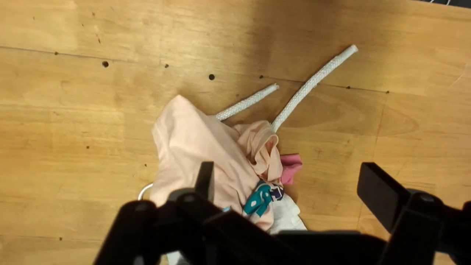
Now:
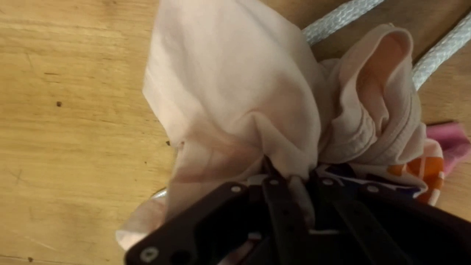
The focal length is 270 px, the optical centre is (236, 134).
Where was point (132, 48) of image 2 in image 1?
[127, 119]
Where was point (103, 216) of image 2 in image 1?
[107, 208]
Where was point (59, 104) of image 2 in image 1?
[87, 147]
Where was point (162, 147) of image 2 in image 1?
[142, 167]
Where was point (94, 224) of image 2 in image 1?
[102, 213]
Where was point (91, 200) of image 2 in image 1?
[101, 199]
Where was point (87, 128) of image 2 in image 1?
[102, 159]
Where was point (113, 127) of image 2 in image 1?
[116, 158]
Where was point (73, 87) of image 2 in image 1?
[96, 138]
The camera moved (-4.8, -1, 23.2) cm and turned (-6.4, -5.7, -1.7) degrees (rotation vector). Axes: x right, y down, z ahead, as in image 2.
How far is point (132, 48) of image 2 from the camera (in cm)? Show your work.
In image 1: (127, 119)
Lens distortion: small
Without the rotation = (127, 119) rotated by (6.4, 5.7, 1.7) degrees = (157, 87)
Shift in y = 87 − 48 = 39 px
Pixels from centre = 87 − 134 = -47 px
Depth = (focal length × move down − pixels from centre × move ahead) ÷ shift = (270 × (-1) − (-47) × 23.2) ÷ 39 = (-270 − (-1090.4)) ÷ 39 = 820.4 ÷ 39 = 21.0 cm
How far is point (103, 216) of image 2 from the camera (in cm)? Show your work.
In image 1: (107, 208)
Lens distortion: small
Without the rotation = (107, 208) rotated by (6.4, 5.7, 1.7) degrees = (140, 171)
Shift in y = 171 − 216 = -45 px
Pixels from centre = 171 − 134 = 37 px
Depth = (focal length × move down − pixels from centre × move ahead) ÷ shift = (270 × (-1) − 37 × 23.2) ÷ (-45) = (-270 − 858.4) ÷ (-45) = -1128.4 ÷ (-45) = 25.1 cm
